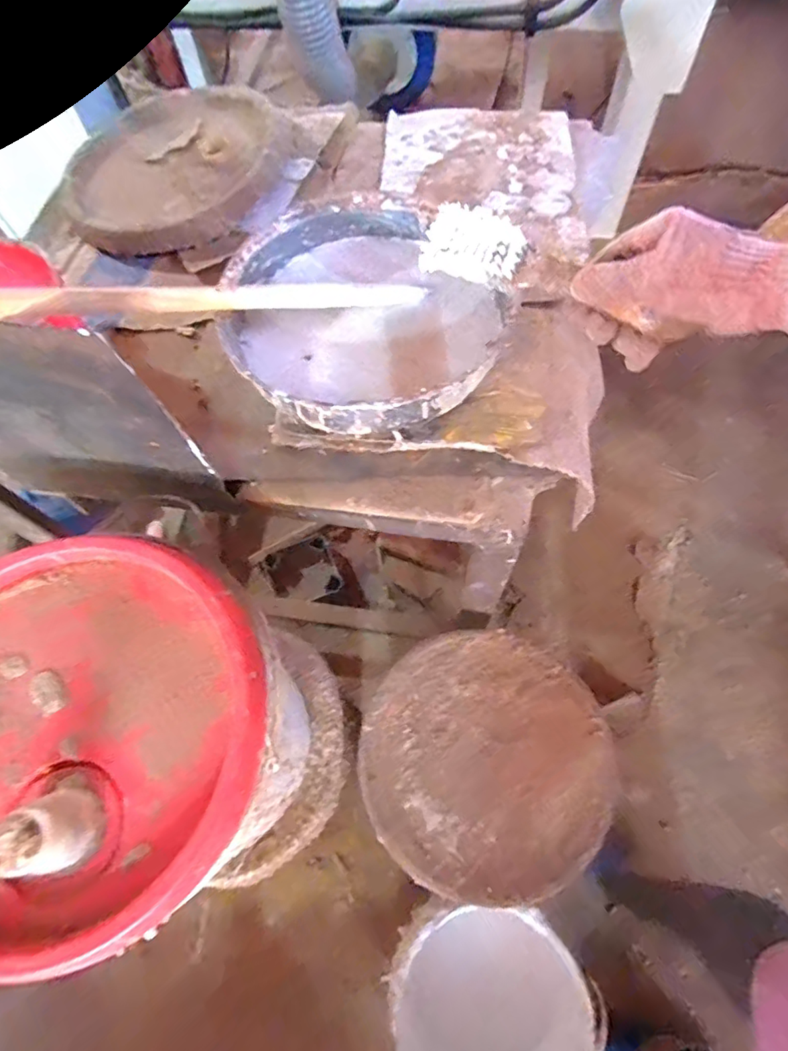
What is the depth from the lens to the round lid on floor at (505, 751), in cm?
70.5
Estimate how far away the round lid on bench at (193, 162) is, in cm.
69.8
